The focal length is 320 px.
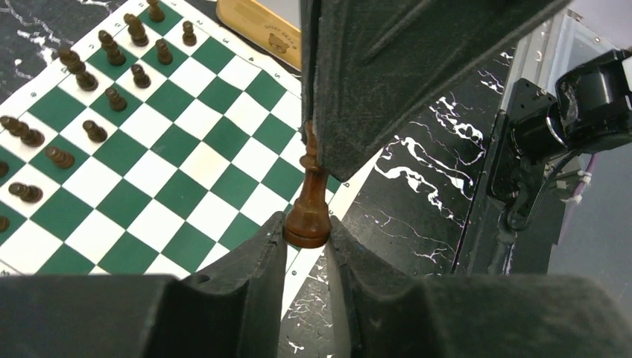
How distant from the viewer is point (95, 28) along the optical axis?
34.2cm

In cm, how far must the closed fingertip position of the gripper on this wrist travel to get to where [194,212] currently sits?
20.1

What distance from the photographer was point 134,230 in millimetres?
299

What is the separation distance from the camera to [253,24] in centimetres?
35.8

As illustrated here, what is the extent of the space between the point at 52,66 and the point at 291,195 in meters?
0.27

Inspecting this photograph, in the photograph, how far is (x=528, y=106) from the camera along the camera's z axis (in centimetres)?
45.2

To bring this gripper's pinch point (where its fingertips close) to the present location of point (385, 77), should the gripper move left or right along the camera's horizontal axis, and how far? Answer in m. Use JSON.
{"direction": "right", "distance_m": 0.023}

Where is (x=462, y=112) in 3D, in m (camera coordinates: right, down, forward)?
(0.205, -0.093, 0.432)

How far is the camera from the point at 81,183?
0.982 feet

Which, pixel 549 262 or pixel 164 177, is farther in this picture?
pixel 549 262

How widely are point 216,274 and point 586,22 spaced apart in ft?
2.42

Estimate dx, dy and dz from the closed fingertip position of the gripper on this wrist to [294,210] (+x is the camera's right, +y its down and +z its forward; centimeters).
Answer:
(-0.3, -0.7, -3.4)

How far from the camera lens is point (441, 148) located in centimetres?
40.8

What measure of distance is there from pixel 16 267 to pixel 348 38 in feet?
1.11

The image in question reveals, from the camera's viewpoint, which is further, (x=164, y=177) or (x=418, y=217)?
(x=418, y=217)

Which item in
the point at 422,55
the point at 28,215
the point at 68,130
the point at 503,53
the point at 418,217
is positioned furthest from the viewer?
the point at 503,53

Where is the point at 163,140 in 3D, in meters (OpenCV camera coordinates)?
(-0.150, -0.042, 0.328)

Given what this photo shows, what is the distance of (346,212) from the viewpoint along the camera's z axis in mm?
355

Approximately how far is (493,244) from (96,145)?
0.45m

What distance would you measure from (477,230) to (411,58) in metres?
0.36

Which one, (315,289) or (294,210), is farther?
(315,289)

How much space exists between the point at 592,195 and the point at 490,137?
0.562ft

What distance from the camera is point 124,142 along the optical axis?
31.8cm

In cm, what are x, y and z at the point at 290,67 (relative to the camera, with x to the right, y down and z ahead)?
(-2.4, -13.8, 38.9)

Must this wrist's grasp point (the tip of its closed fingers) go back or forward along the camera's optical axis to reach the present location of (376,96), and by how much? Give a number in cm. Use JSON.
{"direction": "back", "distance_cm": 5.9}

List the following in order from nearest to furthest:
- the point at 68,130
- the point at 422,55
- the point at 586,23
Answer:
the point at 422,55 → the point at 68,130 → the point at 586,23

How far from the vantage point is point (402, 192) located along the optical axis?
378mm
